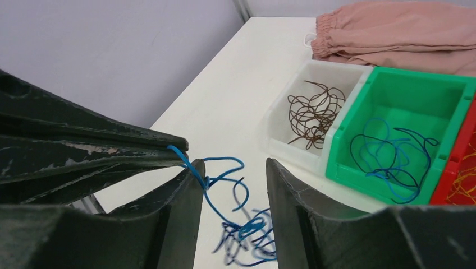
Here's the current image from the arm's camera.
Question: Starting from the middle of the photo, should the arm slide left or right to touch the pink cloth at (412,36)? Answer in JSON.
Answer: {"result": "right"}

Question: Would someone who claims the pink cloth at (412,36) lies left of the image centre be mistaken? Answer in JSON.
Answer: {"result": "yes"}

